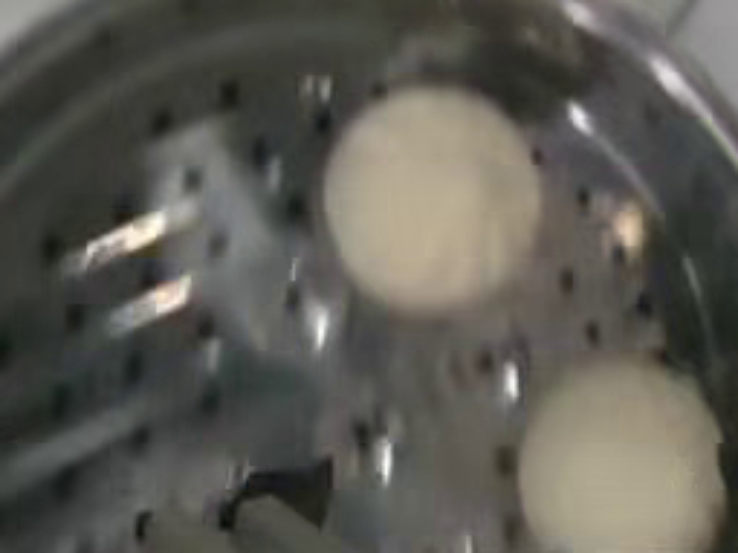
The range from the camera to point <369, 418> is 33.3 centimeters.
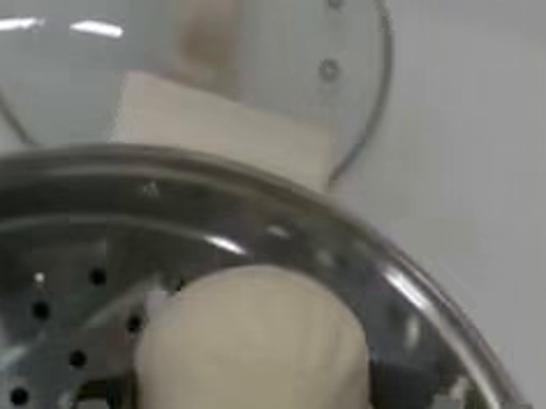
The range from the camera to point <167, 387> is 22.2 centimeters.
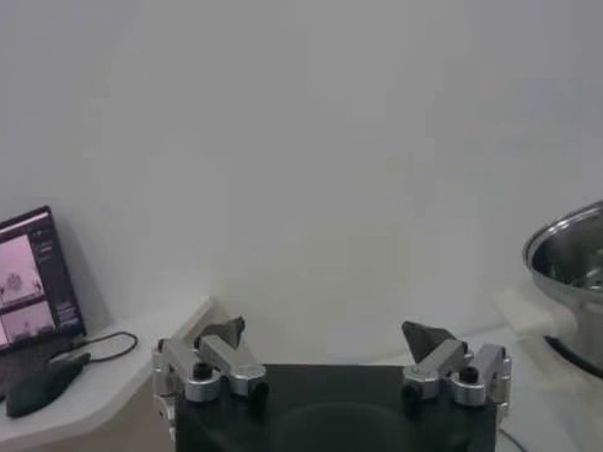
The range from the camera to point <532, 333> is 32.9 centimeters.
